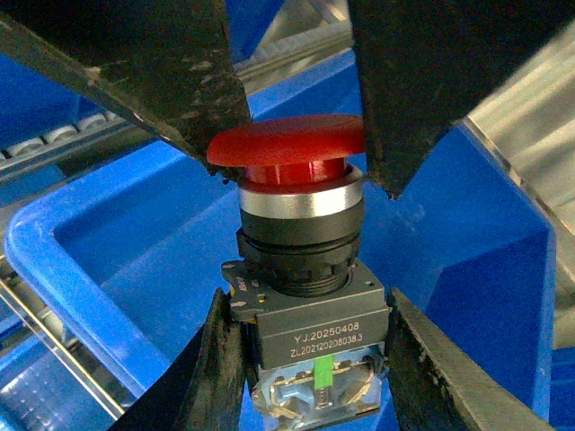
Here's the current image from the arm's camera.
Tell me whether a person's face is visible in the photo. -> No, there is no face in view.
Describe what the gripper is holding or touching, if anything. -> The gripper's dark jaws are at the red, mushroom-shaped cap of a switch-like part with a black and silver body.
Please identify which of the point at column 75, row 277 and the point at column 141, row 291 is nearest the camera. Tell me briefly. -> the point at column 75, row 277
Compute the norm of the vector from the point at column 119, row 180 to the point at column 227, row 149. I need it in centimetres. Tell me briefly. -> About 14.2 cm.
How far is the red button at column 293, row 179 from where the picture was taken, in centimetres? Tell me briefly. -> 7.4 cm or so.
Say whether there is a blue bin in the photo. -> Yes, there is.
